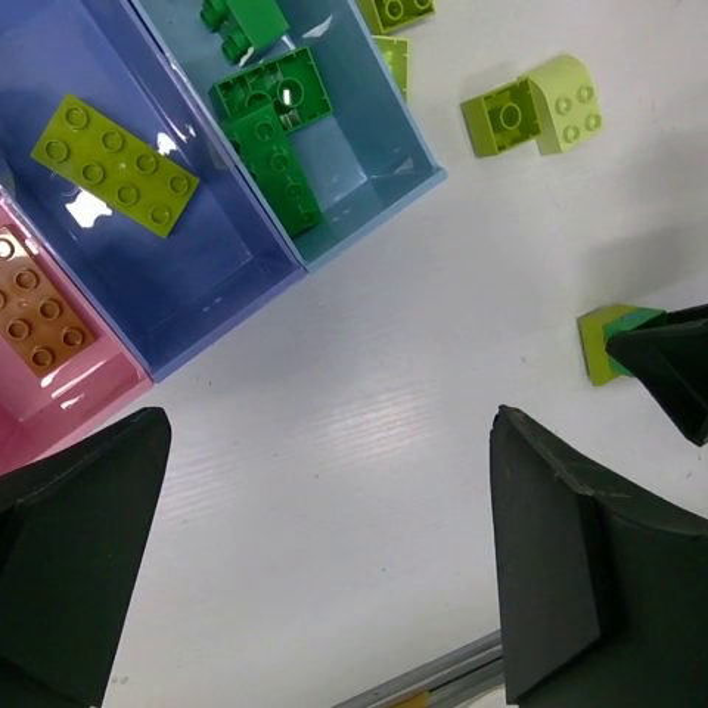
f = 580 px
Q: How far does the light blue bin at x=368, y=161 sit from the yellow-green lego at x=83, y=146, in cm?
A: 13.4cm
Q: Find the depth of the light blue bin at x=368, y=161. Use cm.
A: 29.4cm
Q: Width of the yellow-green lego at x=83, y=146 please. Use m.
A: 0.030m
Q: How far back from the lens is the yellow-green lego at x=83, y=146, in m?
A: 0.244m
